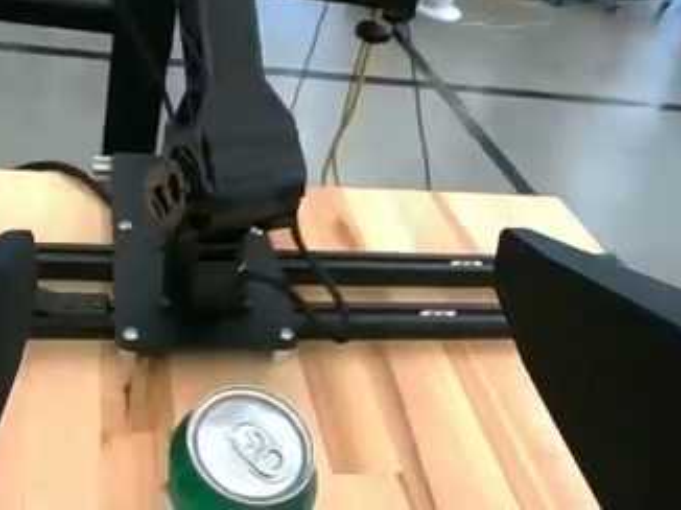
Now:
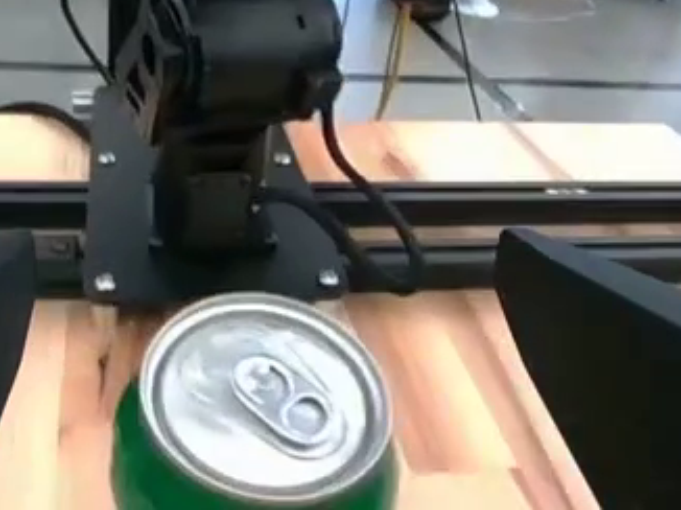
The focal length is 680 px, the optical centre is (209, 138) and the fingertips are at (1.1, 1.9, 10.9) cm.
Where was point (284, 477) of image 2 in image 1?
[260, 492]
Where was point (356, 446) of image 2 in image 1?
[296, 475]
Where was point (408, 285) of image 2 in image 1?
[343, 336]
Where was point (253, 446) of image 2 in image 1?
[245, 475]
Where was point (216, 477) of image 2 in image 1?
[226, 491]
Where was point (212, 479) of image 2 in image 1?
[224, 492]
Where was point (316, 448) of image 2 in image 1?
[276, 476]
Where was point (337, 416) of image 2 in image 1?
[287, 460]
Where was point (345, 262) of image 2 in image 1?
[300, 319]
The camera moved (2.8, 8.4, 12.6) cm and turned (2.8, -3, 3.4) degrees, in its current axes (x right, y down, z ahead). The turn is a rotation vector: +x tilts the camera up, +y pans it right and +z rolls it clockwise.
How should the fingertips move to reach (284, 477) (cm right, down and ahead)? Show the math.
In image 1: (260, 492)
Lens distortion: small
Without the rotation = (260, 492) rotated by (-2.8, 3, -3.4) degrees = (321, 533)
Parallax in y = 533 - 477 = 56 px
Pixels from centre = 533 - 138 = 395 px
Depth = (focal length * move down - pixels from centre * move ahead) / parallax = (680 * 8.4 - 395 * 12.6) / 56 = (5712 - 4977) / 56 = 735 / 56 = 13.1 cm
Right of the camera = (x - centre x) * depth / focal length = (284 - 209) * 13.1 / 680 = 1.4 cm
Down from the camera = (y - centre y) * depth / focal length = (477 - 138) * 13.1 / 680 = 6.5 cm
From the fingertips = (right, down, depth) - fingertips = (1.4, 6.5, 13.1) - (1.1, 1.9, 10.9) = (0.3, 4.6, 2.2) cm
Between the fingers? no
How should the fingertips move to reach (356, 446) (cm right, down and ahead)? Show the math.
In image 1: (296, 475)
Lens distortion: small
Without the rotation = (296, 475) rotated by (-2.8, 3, -3.4) degrees = (357, 514)
Parallax in y = 514 - 446 = 68 px
Pixels from centre = 514 - 138 = 376 px
Depth = (focal length * move down - pixels from centre * move ahead) / parallax = (680 * 8.4 - 376 * 12.6) / 68 = (5712 - 4737.6) / 68 = 974.4 / 68 = 14.3 cm
Right of the camera = (x - centre x) * depth / focal length = (356 - 209) * 14.3 / 680 = 3.1 cm
Down from the camera = (y - centre y) * depth / focal length = (446 - 138) * 14.3 / 680 = 6.5 cm
From the fingertips = (right, down, depth) - fingertips = (3.1, 6.5, 14.3) - (1.1, 1.9, 10.9) = (2.0, 4.6, 3.4) cm
Between the fingers? no
